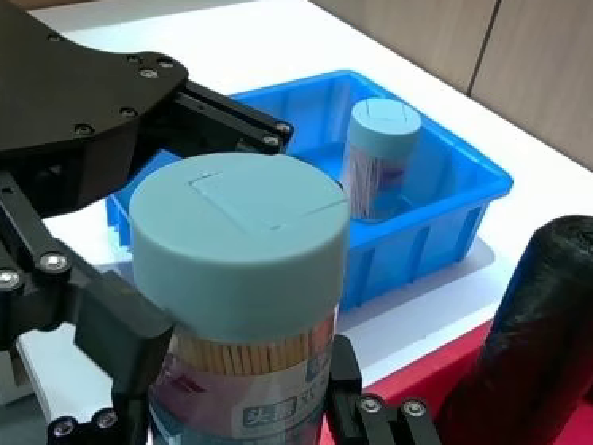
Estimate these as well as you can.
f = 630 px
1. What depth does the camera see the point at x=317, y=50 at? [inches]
About 28.7 inches.
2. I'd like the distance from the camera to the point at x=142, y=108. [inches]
About 6.5 inches.
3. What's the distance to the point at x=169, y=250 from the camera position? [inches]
About 4.4 inches.
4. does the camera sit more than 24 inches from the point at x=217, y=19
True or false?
True.
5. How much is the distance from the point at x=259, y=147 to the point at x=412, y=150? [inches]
About 11.4 inches.
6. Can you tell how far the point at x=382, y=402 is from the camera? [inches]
About 5.9 inches.
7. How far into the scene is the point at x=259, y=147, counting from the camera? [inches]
About 7.2 inches.
